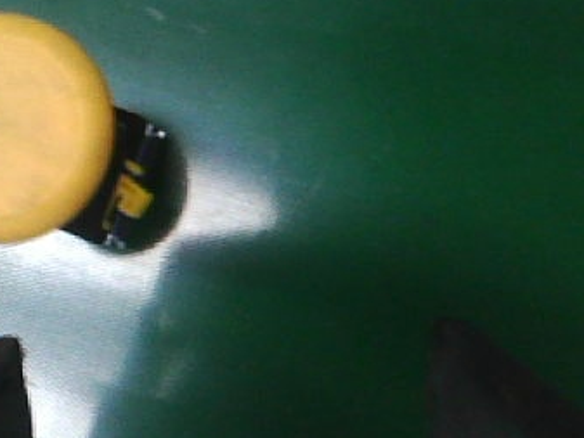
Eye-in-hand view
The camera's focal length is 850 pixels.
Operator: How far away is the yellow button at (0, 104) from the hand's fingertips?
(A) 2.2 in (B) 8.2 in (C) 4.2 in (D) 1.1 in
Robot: A
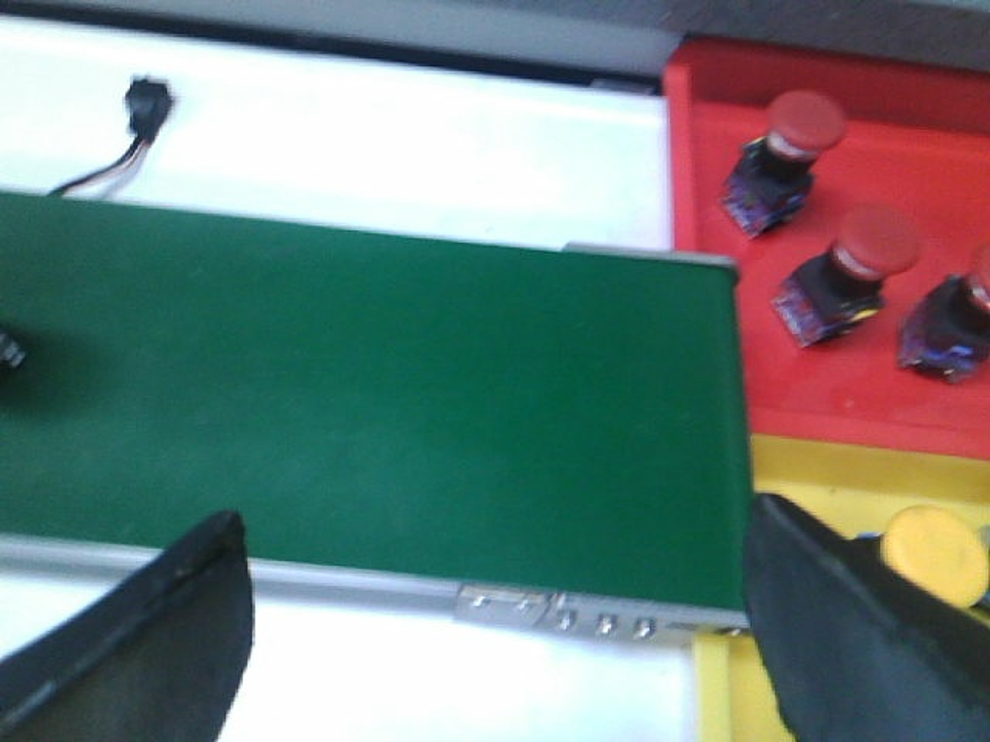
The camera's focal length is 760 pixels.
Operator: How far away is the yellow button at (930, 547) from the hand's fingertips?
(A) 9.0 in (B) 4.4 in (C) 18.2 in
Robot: A
